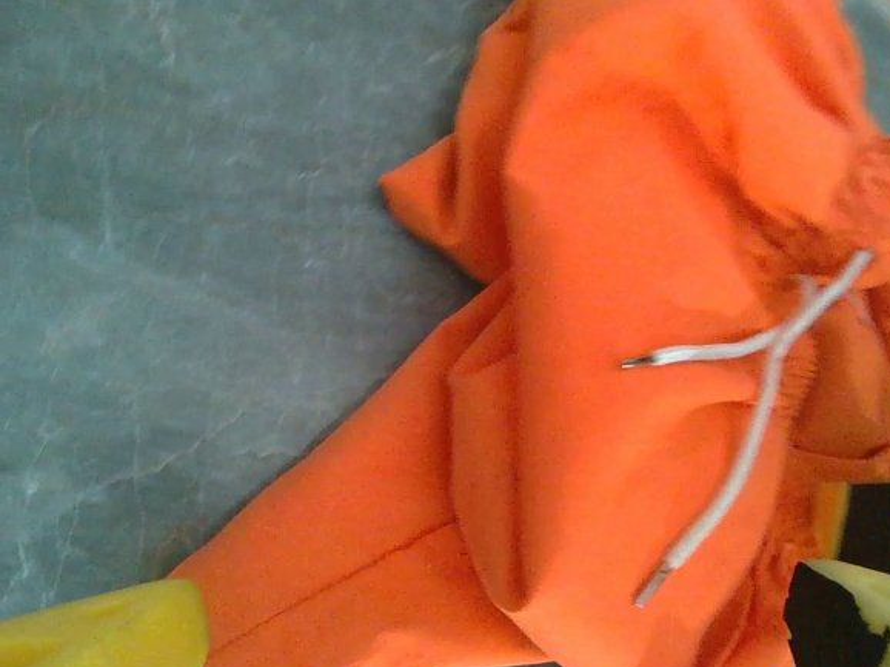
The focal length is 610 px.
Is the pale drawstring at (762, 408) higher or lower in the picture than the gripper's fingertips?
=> In the picture, the pale drawstring at (762, 408) appears higher than the gripper's fingertips.
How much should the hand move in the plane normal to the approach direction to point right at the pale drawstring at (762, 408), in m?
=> You'd move 0.097 metres right and 0.036 metres down.
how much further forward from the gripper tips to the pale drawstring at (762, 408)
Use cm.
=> 12.3 centimetres in the pointing direction.
